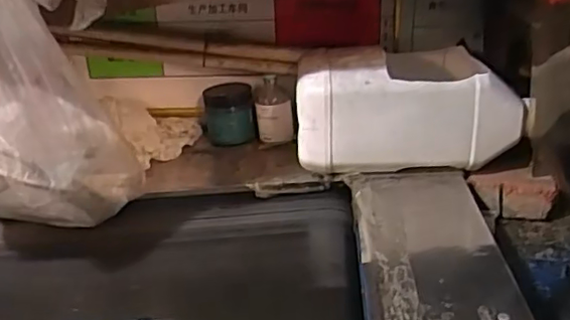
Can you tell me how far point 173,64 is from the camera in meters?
0.889

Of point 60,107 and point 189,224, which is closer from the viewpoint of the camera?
point 60,107

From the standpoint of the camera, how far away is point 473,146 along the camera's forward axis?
2.331 ft

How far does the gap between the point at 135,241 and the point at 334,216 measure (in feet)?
0.760

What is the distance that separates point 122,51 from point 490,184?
545 millimetres

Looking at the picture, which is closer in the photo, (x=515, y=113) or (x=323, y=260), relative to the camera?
(x=323, y=260)

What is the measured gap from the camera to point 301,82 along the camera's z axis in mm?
710

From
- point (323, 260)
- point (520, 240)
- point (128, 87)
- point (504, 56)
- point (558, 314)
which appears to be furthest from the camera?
point (128, 87)

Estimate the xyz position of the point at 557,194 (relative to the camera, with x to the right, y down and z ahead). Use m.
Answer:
(0.319, 0.041, 0.703)

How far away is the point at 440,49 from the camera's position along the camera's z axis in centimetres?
86.2

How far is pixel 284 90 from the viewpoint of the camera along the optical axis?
894mm

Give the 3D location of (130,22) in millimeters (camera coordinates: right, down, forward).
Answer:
(-230, -205, 893)

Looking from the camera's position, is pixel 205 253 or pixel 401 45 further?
pixel 401 45

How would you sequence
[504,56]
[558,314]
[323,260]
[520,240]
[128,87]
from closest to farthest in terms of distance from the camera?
[558,314], [323,260], [520,240], [504,56], [128,87]

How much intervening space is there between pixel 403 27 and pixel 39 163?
55.3 cm

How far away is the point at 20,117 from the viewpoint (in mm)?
590

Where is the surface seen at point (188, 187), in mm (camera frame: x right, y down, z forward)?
(-124, 36, 771)

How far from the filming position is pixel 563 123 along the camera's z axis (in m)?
0.709

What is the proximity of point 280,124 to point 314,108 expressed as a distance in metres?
0.157

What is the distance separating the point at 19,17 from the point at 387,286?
1.416 ft

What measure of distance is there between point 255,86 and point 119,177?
333 mm

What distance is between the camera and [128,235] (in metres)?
0.706

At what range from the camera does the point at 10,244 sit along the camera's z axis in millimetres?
714
